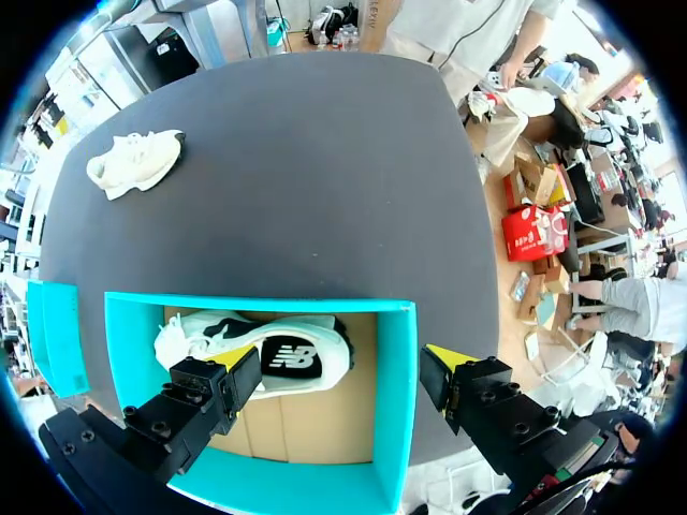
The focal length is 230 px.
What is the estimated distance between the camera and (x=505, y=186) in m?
1.21

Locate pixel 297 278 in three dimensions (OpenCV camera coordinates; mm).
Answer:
(-64, 23, 327)

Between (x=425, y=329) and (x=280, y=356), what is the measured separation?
218 mm

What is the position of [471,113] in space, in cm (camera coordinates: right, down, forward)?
(67.4, -77.5, 84.4)

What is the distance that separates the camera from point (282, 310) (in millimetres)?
183

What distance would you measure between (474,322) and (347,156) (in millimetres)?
364

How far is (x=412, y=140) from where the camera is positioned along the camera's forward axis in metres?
0.38

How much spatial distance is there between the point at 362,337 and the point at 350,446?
20.0cm

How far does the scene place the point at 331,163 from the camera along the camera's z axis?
0.36 metres

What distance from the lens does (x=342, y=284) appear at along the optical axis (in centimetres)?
33.0

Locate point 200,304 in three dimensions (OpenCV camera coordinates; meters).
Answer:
(-0.130, 0.038, 0.178)

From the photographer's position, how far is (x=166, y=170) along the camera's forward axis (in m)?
0.32

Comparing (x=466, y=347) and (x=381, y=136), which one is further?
(x=381, y=136)

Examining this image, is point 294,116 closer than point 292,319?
No

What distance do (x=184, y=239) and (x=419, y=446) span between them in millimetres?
557

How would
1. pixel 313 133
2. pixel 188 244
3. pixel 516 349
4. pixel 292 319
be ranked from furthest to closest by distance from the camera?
pixel 516 349 → pixel 313 133 → pixel 188 244 → pixel 292 319

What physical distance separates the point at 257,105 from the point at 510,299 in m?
1.56

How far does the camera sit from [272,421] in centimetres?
28.4

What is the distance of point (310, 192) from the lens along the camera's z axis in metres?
0.35

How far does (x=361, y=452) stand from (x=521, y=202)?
1488 mm

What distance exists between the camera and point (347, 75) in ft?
1.32

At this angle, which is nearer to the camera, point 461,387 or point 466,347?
point 461,387

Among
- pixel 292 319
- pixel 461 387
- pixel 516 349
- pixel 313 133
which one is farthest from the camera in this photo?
pixel 516 349
